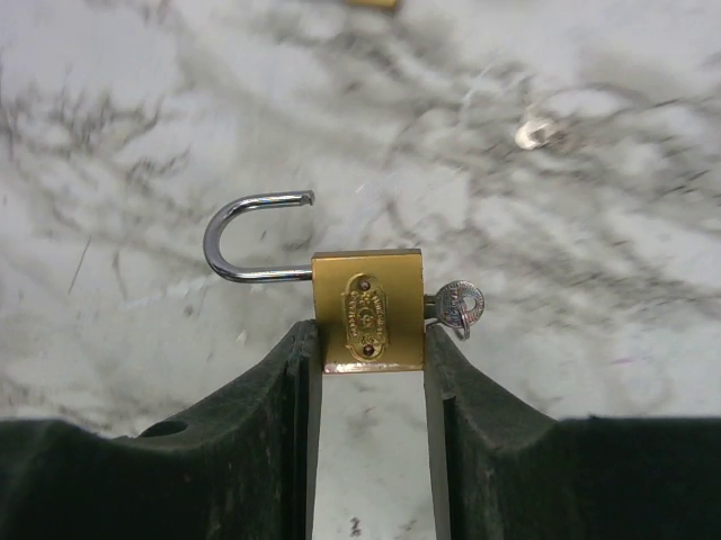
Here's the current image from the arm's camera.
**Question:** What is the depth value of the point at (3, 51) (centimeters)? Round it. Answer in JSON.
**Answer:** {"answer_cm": 27}

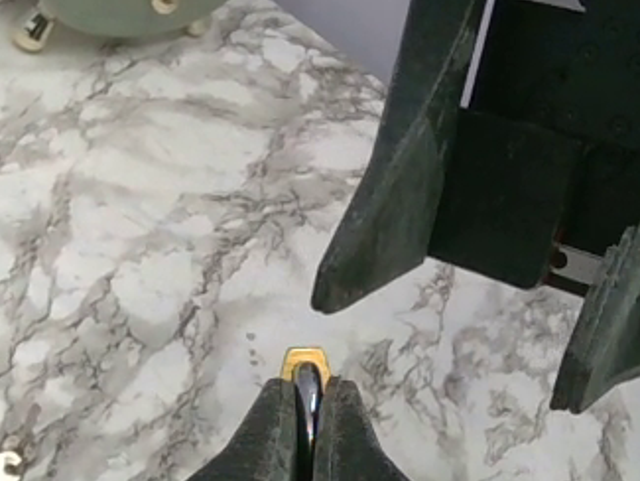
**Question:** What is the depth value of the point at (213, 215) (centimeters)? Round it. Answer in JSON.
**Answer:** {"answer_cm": 56}

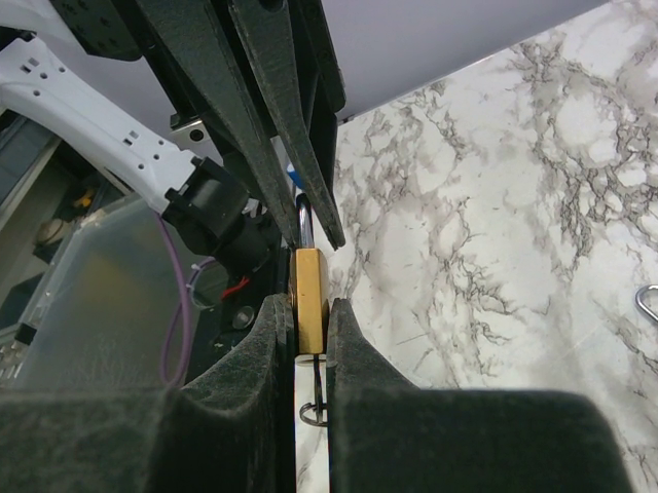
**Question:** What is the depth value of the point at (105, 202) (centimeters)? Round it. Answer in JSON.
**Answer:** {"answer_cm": 262}

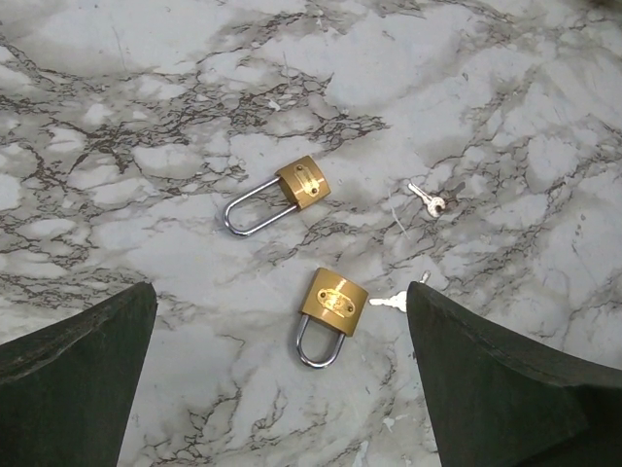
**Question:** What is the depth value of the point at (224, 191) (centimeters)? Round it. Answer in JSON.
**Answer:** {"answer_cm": 26}

